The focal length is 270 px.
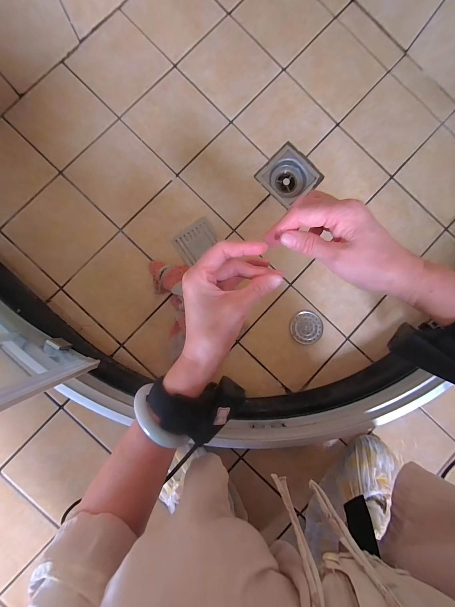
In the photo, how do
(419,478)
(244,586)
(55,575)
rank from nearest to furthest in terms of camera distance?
(244,586) < (55,575) < (419,478)

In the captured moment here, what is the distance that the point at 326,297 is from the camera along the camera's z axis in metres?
0.52

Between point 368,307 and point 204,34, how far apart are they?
0.61 meters

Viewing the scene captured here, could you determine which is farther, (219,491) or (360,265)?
(219,491)

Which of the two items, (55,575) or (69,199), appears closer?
(55,575)

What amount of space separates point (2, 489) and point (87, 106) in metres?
0.70

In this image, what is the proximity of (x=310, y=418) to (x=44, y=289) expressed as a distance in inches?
19.81

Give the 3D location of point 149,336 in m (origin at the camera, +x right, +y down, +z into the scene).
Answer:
(-0.142, 0.059, 0.492)

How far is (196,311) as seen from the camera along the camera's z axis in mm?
243

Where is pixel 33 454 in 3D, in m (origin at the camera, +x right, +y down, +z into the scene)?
(-0.341, 0.264, 0.475)

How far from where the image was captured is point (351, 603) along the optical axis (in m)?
0.18

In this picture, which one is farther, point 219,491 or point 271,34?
point 271,34

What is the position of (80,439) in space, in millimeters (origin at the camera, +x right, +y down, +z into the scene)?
(-260, 240, 479)

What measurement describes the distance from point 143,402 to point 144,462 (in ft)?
0.17

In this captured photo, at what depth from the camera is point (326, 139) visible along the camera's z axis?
53.3 cm

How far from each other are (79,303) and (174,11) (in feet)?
1.91

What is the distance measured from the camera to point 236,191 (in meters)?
0.52

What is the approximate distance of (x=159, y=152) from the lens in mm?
507

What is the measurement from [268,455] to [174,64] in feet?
2.51

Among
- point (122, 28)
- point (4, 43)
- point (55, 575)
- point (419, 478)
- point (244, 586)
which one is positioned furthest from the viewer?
point (122, 28)

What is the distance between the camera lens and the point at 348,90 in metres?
0.53

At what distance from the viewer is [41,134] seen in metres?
0.49

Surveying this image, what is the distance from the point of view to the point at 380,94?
0.53 meters
